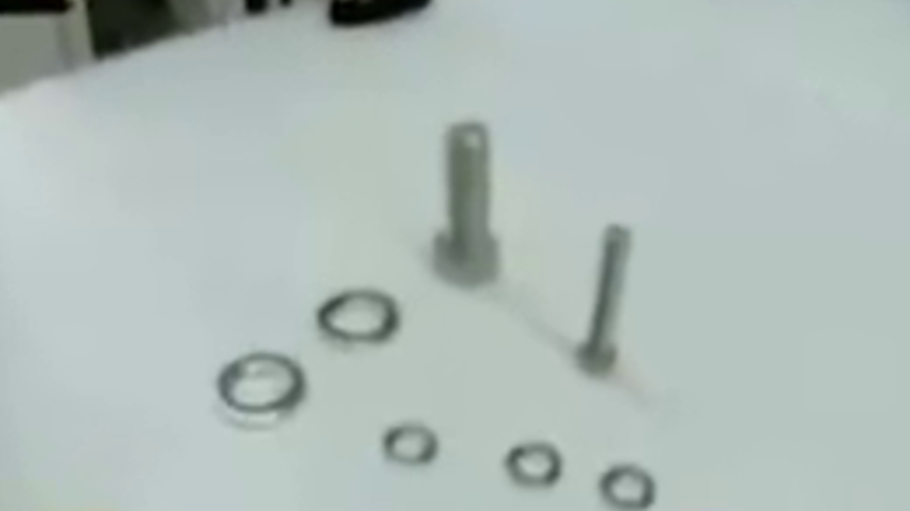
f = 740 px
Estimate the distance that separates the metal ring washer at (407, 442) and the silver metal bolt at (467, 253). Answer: Approximately 9.9 centimeters
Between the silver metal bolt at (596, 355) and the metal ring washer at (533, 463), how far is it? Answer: Approximately 5.5 centimeters
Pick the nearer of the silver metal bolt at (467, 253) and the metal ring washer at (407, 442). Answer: The metal ring washer
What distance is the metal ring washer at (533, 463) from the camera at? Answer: Approximately 23.1 centimeters
